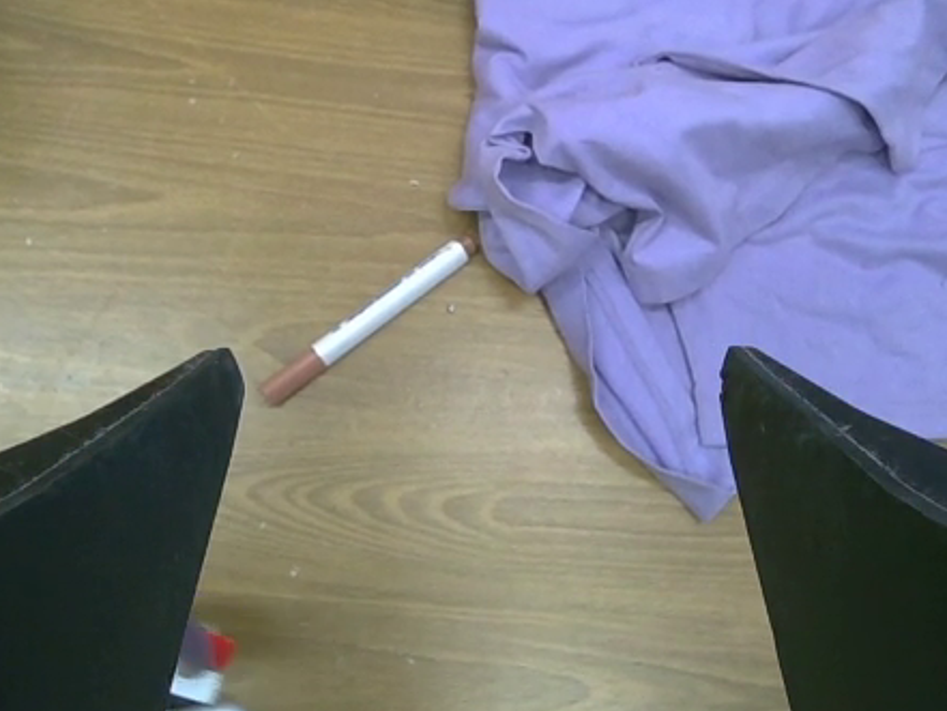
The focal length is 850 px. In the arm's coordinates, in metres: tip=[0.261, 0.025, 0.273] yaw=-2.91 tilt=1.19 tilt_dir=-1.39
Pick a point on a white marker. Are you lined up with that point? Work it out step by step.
White marker: pixel (325, 351)
Going straight down, the gripper lands at: (431, 471)
Gap right in the image ~ -0.051 m
Gap up in the image ~ 0.054 m
Image right, in the arm's axes = (cos(yaw), sin(yaw)) = (cos(-2.91), sin(-2.91)) = (-0.973, -0.230)
Image up, in the arm's axes = (-sin(yaw), cos(yaw)) = (0.230, -0.973)
Move = gap right * image right + gap up * image up = -0.051 * (-0.973, -0.230) + 0.054 * (0.230, -0.973) = (0.062, -0.041) m
Goal = tip + move = (0.261, 0.025) + (0.062, -0.041) = (0.323, -0.016) m
Distance to move = sqrt(0.062**2 + (-0.041)**2) = 0.074 m
Lined up (within 0.02 m)? 0.074 >= 0.02, so no
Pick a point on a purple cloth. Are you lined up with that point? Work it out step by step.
Purple cloth: pixel (726, 155)
Going straight down, the gripper lands at: (431, 471)
Gap right in the image ~ 0.136 m
Gap up in the image ~ 0.142 m
Image right, in the arm's axes = (cos(yaw), sin(yaw)) = (cos(-2.91), sin(-2.91)) = (-0.973, -0.230)
Image up, in the arm's axes = (-sin(yaw), cos(yaw)) = (0.230, -0.973)
Move = gap right * image right + gap up * image up = 0.136 * (-0.973, -0.230) + 0.142 * (0.230, -0.973) = (-0.100, -0.169) m
Goal = tip + move = (0.261, 0.025) + (-0.100, -0.169) = (0.161, -0.144) m
Distance to move = sqrt((-0.100)**2 + (-0.169)**2) = 0.196 m
Lined up (within 0.02 m)? 0.196 >= 0.02, so no
